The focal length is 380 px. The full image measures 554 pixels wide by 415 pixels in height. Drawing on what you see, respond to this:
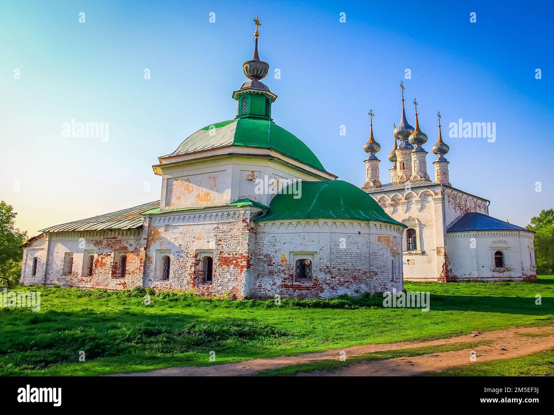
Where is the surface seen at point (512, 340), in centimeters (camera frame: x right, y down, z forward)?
(553, 311, 893)

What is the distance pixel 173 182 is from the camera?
62.6 ft

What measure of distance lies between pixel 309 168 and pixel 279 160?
297 cm

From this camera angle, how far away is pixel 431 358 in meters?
6.89

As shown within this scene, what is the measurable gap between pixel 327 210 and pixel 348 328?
259 inches

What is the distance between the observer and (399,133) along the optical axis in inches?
1401

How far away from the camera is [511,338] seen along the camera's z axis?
30.0 ft

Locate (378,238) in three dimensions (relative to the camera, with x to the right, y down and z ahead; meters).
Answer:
(4.23, 1.27, 15.84)

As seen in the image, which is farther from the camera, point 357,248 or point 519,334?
point 357,248

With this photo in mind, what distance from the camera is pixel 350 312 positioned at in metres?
12.8

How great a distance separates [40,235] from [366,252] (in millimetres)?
20944

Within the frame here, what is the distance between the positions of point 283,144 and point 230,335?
12.0 m

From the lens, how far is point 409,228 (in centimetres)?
3027

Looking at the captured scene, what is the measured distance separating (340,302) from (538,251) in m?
45.0

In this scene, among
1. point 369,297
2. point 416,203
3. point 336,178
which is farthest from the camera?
point 416,203

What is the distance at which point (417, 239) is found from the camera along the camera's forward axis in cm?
2964

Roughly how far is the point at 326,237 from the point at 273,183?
399 cm

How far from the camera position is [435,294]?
61.5 feet

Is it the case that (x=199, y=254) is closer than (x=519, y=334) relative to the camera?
No

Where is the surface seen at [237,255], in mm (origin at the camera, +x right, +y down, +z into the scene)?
(-1654, 2007, 15966)

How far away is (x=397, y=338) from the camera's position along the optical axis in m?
8.91
